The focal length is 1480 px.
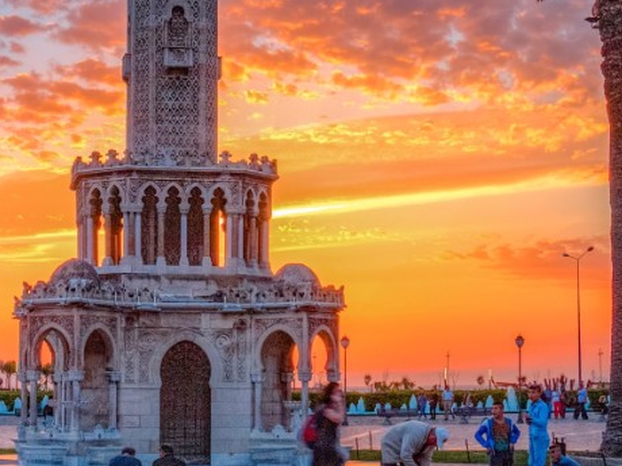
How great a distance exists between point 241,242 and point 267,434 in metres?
4.80

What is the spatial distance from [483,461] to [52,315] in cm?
1349

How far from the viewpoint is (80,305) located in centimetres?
3310

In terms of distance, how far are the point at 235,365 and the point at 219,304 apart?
1.49 meters

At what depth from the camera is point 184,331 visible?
114 ft

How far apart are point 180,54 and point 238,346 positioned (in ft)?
23.7

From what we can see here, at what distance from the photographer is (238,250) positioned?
35985mm

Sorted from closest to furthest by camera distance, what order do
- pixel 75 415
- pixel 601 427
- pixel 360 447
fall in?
pixel 75 415
pixel 360 447
pixel 601 427

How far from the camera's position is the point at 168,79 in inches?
1419

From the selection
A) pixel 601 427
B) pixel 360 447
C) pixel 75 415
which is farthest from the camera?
pixel 601 427

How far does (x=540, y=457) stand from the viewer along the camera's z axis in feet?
81.7

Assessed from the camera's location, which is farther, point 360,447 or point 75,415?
point 360,447

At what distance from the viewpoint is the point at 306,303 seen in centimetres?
3412

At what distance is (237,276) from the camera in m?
35.7

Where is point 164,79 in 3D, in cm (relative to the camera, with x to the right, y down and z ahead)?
(-357, -376, 3604)

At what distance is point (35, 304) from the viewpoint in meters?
33.4

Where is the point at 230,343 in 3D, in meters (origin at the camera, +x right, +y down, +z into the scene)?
(-1.89, 2.60, 34.74)

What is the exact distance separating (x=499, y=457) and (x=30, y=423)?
1290 centimetres

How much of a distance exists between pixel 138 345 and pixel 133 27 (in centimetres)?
796

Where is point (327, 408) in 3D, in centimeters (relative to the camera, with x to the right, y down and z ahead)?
(23, 250, 2118)

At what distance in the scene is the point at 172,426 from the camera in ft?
115

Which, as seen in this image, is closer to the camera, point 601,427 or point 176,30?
point 176,30
